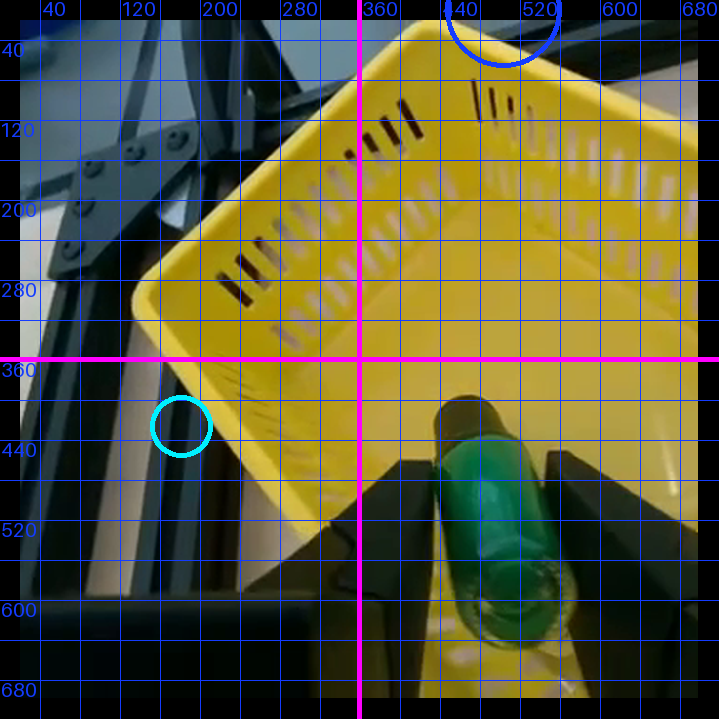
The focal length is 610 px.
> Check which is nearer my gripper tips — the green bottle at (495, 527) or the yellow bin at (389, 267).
The green bottle is the nearer one.
